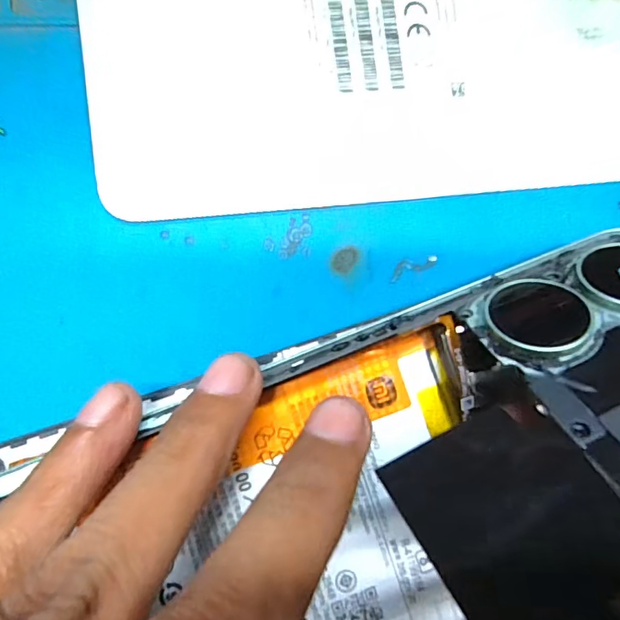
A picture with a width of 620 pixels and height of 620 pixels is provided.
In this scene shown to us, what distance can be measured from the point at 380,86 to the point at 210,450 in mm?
93

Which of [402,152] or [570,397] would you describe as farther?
[402,152]

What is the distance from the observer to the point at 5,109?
0.108 meters

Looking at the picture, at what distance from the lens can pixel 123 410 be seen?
0.085 meters

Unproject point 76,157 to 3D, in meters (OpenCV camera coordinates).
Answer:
(-0.053, -0.034, 0.106)

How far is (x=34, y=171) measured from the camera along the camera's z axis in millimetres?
107

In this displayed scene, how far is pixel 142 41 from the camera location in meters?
0.110

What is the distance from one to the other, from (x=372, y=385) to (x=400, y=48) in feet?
0.273

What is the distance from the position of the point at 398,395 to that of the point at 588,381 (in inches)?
1.48

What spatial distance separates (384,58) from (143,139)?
0.062 metres

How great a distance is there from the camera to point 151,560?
0.201ft

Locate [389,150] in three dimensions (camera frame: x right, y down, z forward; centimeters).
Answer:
(2.0, -4.0, 11.5)

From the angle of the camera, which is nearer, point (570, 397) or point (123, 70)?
point (570, 397)

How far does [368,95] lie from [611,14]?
72mm

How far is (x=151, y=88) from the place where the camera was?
110 mm

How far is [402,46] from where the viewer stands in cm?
11.5

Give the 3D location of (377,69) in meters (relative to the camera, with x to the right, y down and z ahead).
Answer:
(0.017, -0.059, 0.114)

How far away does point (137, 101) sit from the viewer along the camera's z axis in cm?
10.9

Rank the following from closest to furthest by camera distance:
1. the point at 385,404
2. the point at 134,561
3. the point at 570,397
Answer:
the point at 134,561, the point at 570,397, the point at 385,404

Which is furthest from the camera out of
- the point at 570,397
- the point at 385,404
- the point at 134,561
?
the point at 385,404

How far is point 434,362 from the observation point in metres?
0.107

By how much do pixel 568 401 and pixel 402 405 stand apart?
3.4 cm

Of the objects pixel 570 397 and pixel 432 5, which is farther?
pixel 432 5
